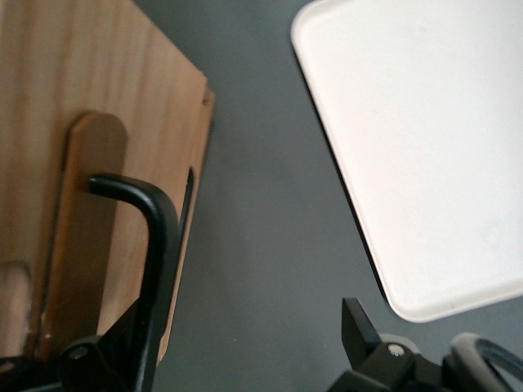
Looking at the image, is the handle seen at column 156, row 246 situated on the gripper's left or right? Looks like left.
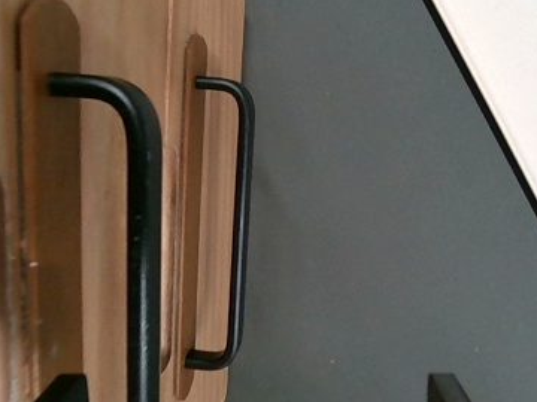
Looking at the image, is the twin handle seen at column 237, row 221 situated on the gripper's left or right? Looks like left.
